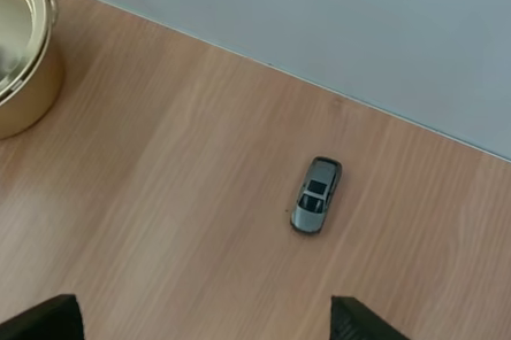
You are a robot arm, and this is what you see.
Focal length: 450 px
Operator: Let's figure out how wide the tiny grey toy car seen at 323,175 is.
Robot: 2.5 cm
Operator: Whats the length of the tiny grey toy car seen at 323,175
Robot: 6.3 cm
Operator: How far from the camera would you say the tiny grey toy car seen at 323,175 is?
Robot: 36.0 cm
